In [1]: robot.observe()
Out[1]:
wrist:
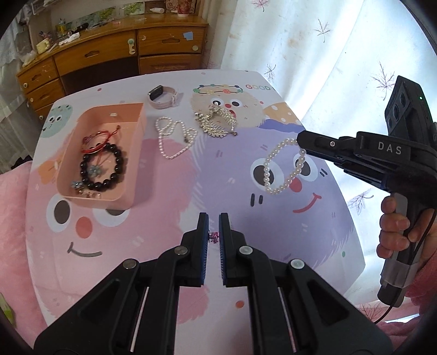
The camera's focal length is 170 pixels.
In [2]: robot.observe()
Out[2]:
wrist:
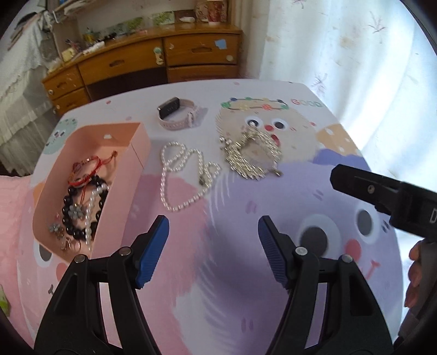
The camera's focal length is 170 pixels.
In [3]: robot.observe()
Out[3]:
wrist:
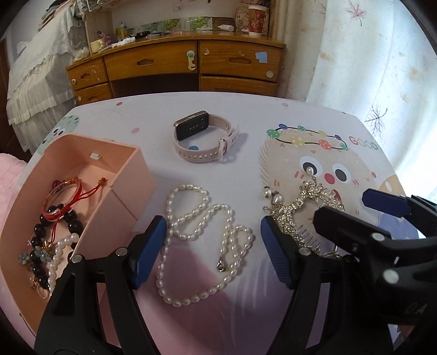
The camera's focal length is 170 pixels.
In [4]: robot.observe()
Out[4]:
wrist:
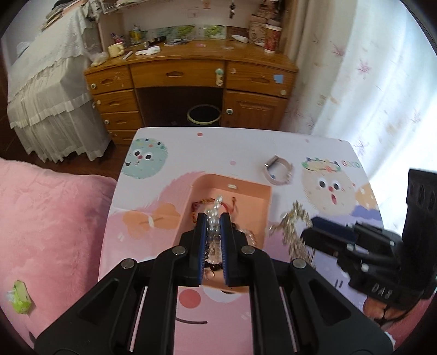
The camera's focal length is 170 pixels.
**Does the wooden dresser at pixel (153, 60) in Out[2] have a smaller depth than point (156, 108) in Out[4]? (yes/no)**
Yes

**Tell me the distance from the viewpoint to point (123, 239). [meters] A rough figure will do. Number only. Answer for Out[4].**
0.26

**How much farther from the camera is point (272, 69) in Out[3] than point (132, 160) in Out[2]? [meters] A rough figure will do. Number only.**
0.40

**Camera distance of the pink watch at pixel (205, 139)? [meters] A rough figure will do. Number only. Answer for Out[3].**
0.19

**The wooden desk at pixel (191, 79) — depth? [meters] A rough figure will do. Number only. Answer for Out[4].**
0.74

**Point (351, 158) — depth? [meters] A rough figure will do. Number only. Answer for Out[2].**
0.23

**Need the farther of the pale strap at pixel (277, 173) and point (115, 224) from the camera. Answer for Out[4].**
pale strap at pixel (277, 173)

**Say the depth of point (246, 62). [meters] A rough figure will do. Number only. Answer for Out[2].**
0.59

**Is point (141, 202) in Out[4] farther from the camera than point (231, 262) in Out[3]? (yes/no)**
Yes

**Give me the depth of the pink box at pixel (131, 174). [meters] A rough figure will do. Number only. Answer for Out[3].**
0.11

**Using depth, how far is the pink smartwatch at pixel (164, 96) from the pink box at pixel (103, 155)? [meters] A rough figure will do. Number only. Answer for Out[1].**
0.19

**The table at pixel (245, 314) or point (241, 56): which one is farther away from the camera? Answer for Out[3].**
point (241, 56)

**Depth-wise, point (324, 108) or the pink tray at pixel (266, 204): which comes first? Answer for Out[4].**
pink tray at pixel (266, 204)

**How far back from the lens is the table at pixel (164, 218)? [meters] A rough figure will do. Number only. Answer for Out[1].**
0.23

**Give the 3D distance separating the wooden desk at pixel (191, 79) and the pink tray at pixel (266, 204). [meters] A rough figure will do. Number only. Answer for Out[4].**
0.72

